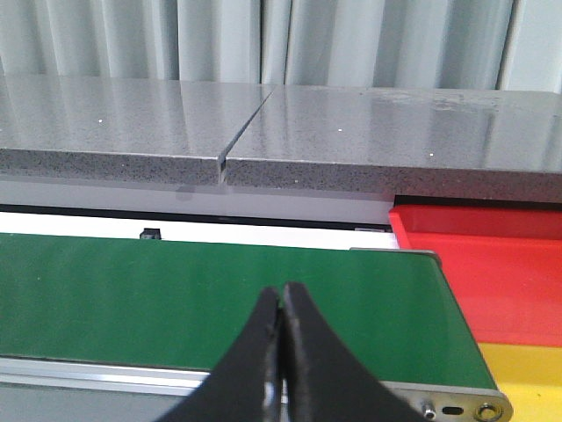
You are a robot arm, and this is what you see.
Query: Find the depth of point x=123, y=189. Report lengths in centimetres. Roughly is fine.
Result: 58 cm
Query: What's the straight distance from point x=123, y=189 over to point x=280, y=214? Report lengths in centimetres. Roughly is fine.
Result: 21 cm
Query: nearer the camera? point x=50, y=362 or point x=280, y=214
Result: point x=50, y=362
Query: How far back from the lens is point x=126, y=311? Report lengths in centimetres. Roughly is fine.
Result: 31 cm
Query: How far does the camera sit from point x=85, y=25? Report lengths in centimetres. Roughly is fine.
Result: 114 cm
